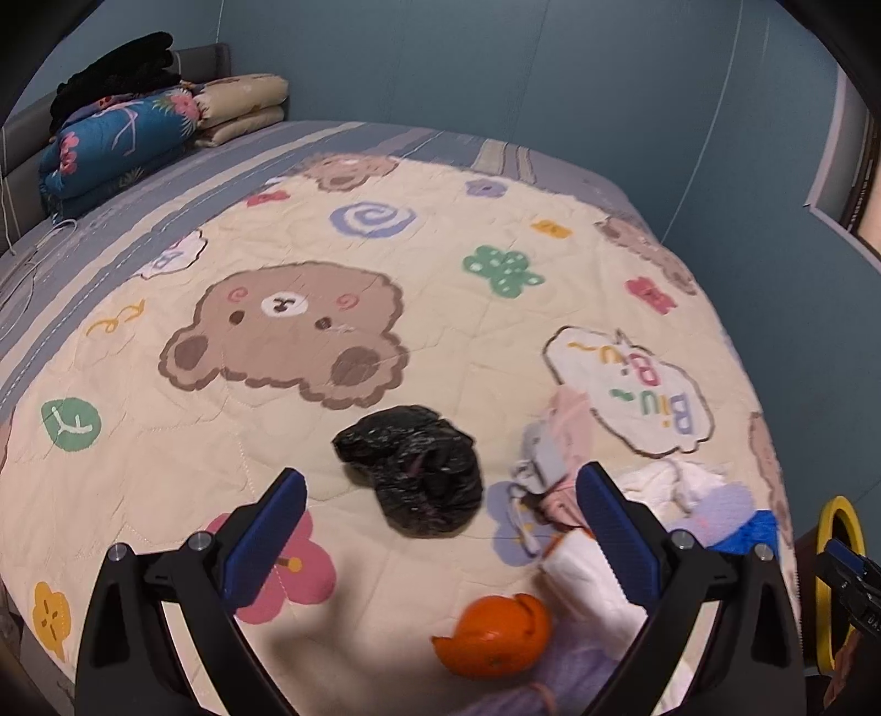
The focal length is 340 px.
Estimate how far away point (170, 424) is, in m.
0.193
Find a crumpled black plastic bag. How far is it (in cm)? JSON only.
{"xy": [413, 468], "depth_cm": 17.3}
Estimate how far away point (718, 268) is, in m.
0.885
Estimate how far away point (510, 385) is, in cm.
27.2
